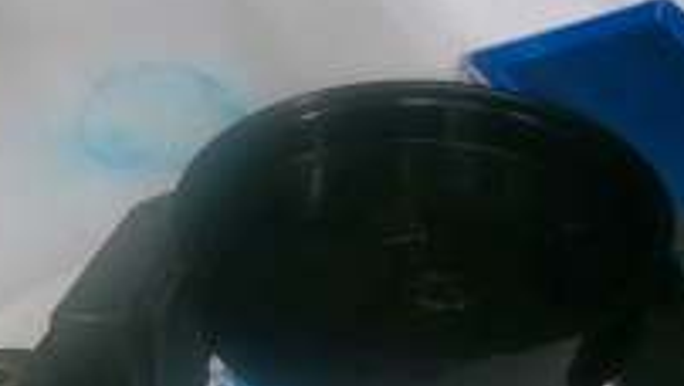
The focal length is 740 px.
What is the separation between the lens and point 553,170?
116 millimetres

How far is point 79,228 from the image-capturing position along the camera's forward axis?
0.189m

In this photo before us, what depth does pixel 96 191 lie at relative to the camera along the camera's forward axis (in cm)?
19.8

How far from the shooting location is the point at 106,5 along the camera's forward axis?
0.814ft

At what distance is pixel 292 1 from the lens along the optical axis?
0.260 m

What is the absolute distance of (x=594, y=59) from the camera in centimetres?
23.3

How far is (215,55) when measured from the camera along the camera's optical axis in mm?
237

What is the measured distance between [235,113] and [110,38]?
2.05 inches

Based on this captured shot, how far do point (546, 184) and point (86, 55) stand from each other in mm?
166

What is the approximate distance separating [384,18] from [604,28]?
0.073 meters

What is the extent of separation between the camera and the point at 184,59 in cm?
23.5

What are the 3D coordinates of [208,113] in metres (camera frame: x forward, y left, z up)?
(0.220, 0.040, 0.023)

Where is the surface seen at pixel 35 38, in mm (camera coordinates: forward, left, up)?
(234, 97, 49)

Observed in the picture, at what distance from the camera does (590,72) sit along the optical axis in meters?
0.229

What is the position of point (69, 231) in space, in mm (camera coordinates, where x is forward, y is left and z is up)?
(188, 70, -10)
